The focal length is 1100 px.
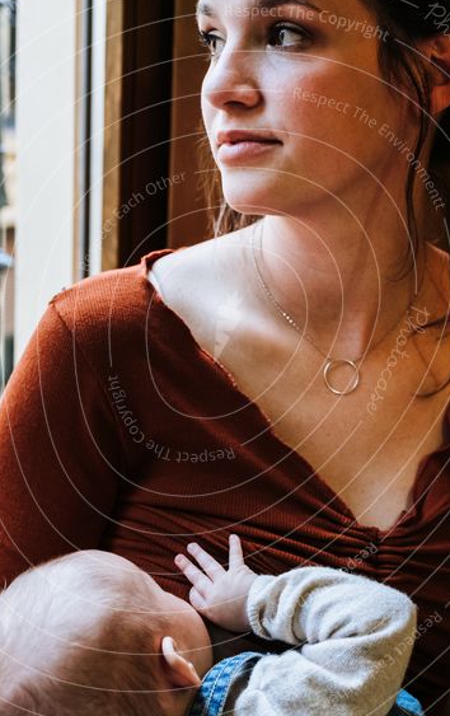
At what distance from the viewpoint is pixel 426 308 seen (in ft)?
2.14

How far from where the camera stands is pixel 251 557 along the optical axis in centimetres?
61

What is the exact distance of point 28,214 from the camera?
0.69m

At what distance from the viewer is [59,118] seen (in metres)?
0.68

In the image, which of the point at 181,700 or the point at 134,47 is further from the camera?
the point at 134,47

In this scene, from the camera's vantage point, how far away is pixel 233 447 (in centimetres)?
62

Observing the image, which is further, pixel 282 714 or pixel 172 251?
pixel 172 251

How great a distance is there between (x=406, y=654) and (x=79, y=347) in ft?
0.79

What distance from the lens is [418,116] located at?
615 millimetres

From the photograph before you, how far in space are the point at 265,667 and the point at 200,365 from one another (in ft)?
0.55

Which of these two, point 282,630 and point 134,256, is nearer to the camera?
point 282,630

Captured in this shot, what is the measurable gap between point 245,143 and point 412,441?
194 mm

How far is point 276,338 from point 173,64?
0.60ft

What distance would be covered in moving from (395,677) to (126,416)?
0.66 feet

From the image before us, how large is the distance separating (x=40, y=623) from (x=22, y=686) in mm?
30

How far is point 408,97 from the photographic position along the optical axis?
60 cm

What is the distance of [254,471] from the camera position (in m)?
0.62

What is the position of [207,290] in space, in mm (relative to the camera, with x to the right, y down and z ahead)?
(-10, -39, 633)

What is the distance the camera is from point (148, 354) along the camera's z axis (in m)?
0.62

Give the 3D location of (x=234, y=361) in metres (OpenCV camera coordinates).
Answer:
(0.01, 0.00, 0.62)

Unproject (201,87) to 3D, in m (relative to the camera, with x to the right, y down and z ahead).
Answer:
(-0.01, -0.16, 0.64)
